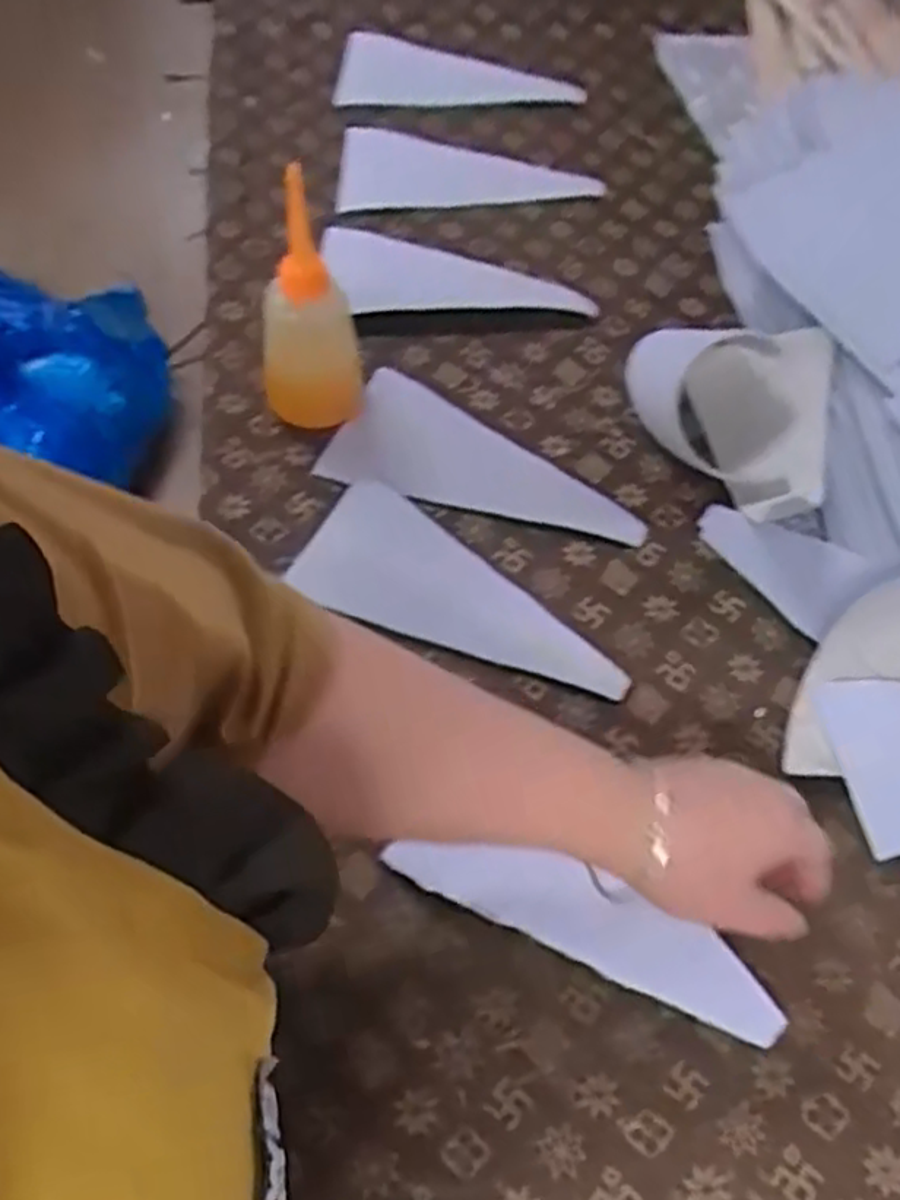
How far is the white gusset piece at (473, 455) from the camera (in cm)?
63.0
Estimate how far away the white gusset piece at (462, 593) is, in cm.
58.6
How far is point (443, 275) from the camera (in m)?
0.72
